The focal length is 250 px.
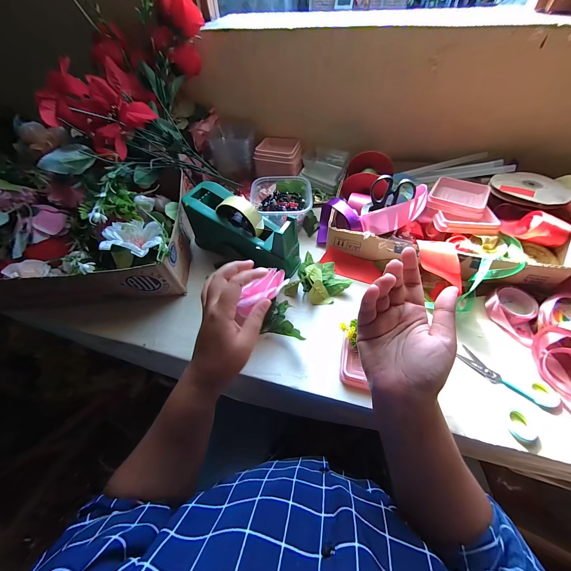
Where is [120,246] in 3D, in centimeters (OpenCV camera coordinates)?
(-24.1, -5.7, 36.4)

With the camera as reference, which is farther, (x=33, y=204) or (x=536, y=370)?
(x=33, y=204)

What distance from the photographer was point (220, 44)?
0.476 m

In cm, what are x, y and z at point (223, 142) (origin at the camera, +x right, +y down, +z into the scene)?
(-14.7, -34.0, 59.4)

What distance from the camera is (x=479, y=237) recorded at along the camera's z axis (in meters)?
0.402

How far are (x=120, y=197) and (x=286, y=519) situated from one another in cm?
47.3

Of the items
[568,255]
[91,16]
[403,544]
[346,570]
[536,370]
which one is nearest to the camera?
[346,570]

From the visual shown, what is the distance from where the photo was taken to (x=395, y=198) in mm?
401

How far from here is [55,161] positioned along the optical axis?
358 mm

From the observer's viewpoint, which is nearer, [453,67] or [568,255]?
[568,255]

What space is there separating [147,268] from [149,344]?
118mm

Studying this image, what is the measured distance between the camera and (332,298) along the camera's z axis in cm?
41.5

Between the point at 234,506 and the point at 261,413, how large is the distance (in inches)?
8.26

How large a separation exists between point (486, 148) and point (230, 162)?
21.85 inches

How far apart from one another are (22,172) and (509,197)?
0.827 meters

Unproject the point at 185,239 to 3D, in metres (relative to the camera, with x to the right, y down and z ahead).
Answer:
(-0.187, -0.087, 0.468)

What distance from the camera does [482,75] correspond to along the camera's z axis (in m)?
0.434

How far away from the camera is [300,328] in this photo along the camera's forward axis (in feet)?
1.318

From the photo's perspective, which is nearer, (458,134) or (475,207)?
(475,207)

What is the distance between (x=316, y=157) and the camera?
23.24 inches

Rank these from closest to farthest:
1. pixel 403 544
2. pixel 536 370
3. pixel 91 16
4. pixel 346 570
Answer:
1. pixel 346 570
2. pixel 403 544
3. pixel 536 370
4. pixel 91 16

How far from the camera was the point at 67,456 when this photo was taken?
0.775m

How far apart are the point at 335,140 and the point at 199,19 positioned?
0.321 m
